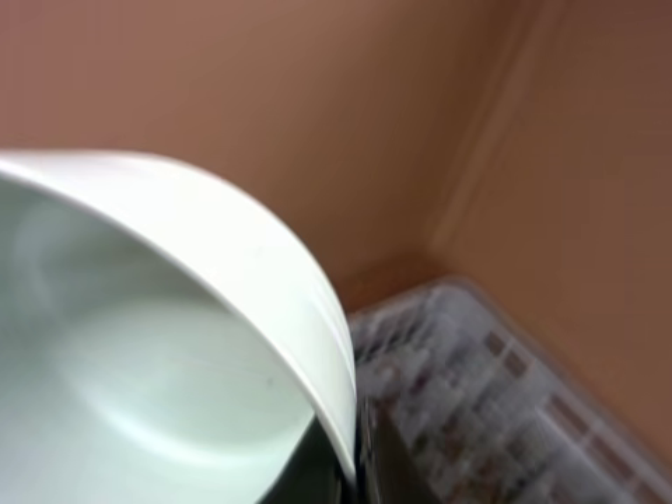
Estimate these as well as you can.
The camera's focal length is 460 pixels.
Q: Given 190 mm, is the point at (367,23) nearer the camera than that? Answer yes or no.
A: no
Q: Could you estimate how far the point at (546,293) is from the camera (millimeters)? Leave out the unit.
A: 616
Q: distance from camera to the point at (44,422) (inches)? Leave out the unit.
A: 4.8
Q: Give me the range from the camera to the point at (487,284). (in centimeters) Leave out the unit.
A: 68.8
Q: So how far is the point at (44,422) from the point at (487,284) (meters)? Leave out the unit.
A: 0.646
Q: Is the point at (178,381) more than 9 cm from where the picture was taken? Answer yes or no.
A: yes
